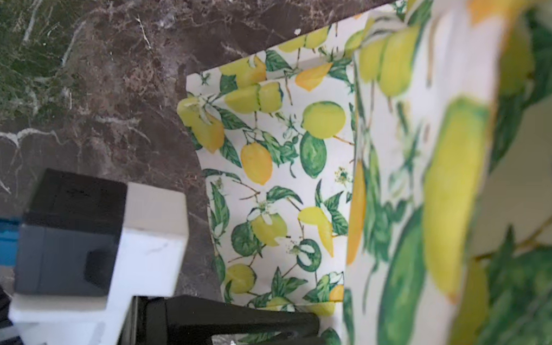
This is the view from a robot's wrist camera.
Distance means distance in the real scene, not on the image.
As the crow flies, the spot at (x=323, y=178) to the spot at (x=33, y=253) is 126 mm.
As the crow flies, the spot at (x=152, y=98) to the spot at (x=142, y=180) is 57 mm.
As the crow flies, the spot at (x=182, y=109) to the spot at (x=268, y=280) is 118 mm.
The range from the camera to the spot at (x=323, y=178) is 208 mm.
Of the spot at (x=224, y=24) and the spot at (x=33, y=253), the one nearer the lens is the spot at (x=33, y=253).
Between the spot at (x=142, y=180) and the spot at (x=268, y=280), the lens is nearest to the spot at (x=268, y=280).
